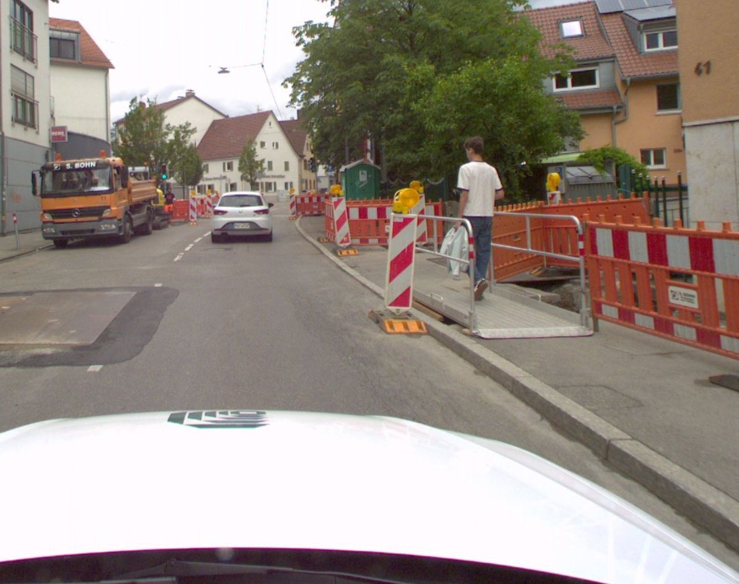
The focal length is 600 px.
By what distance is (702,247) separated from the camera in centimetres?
530

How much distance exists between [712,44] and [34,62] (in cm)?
2325

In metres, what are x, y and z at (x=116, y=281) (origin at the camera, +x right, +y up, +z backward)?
(-4.14, 0.08, -9.35)

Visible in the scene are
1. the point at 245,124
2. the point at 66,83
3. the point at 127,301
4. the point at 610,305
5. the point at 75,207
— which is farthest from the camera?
the point at 245,124

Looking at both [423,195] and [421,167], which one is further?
[421,167]

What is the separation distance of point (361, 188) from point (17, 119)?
44.0 feet

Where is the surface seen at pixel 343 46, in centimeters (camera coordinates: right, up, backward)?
(-70, 662, -1621)

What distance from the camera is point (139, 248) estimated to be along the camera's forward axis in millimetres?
14706

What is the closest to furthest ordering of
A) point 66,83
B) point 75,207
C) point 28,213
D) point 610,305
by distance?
point 610,305 → point 75,207 → point 28,213 → point 66,83

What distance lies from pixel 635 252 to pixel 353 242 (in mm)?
8577

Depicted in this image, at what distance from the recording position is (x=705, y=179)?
7.24m

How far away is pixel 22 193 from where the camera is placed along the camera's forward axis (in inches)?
800

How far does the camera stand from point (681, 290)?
795 centimetres

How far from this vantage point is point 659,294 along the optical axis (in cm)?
823

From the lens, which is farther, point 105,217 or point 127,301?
point 105,217

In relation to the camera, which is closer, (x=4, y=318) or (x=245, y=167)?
(x=4, y=318)

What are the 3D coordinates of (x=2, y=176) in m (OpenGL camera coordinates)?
(-12.73, 3.71, -18.38)

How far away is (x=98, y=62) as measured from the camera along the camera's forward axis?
36.4 m

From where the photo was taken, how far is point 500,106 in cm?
1490

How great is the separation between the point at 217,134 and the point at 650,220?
70.0m

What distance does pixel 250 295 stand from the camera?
842 centimetres

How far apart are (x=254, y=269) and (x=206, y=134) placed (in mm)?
67915

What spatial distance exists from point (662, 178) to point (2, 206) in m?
19.1
